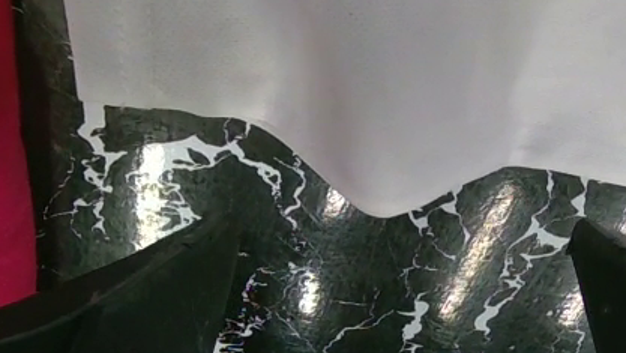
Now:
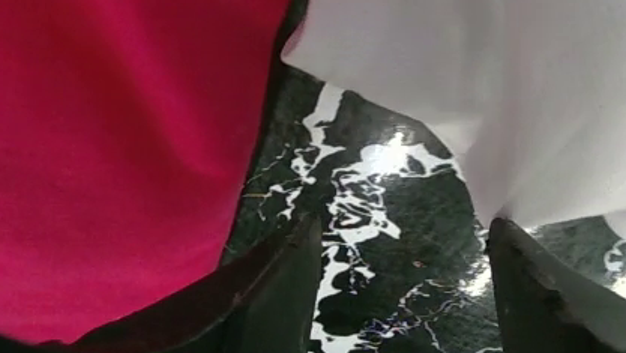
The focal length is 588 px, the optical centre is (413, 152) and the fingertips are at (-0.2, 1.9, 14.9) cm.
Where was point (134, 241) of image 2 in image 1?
out of view
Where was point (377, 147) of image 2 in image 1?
[155, 146]
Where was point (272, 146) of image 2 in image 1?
[60, 161]
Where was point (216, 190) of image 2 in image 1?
out of view
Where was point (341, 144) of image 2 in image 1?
[122, 149]
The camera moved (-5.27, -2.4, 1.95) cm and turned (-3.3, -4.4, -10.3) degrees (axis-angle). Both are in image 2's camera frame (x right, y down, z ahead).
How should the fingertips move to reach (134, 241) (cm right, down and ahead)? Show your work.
Same point in image 1: out of view, so can't triangulate
Depth ≈ 13.2 cm
Right of the camera = (x - centre x) × depth / focal length = (134 - 413) × 13.2 / 588 = -6.3 cm
Down from the camera = (y - centre y) × depth / focal length = (241 - 152) × 13.2 / 588 = 2.0 cm
Offset = (right, down, depth) - fingertips = (-6.3, 2.0, 13.2) - (-0.2, 1.9, 14.9) = (-6.1, 0.1, -1.7) cm
Between the fingers? no
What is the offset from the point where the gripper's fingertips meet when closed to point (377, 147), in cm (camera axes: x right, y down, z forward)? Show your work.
Same point in image 1: (155, 146)
Lens distortion: small
Corrected for the turn = (155, 146) rotated by (3.3, 4.4, 10.3) degrees = (214, 72)
Parallax in x = 214 - 377 = -163 px
Pixels from centre = 214 - 413 = -199 px
Depth = (focal length × move right - pixels from centre × move ahead) / parallax = (588 × (-5.27) - (-199) × 1.95) / (-163) = (-3098.76 - (-388.05)) / (-163) = -2710.71 / (-163) = 16.6 cm
Right of the camera = (x - centre x) × depth / focal length = (377 - 413) × 16.6 / 588 = -1.0 cm
Down from the camera = (y - centre y) × depth / focal length = (147 - 152) × 16.6 / 588 = -0.1 cm
Offset = (right, down, depth) - fingertips = (-1.0, -0.1, 16.6) - (-0.2, 1.9, 14.9) = (-0.8, -2.0, 1.7) cm
Between the fingers? no
